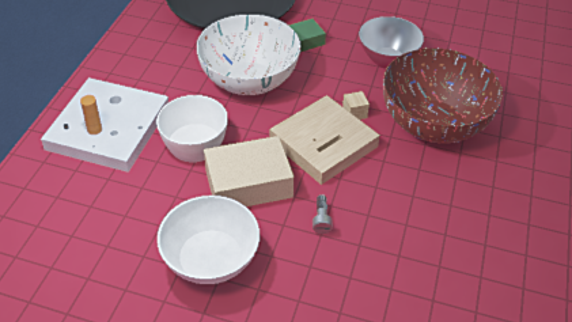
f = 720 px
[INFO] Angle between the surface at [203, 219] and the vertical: 34°
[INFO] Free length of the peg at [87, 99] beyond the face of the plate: 7 cm
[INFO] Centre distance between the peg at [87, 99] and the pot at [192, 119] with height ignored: 16 cm
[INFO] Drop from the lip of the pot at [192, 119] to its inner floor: 5 cm
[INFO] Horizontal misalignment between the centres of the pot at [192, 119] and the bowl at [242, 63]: 18 cm
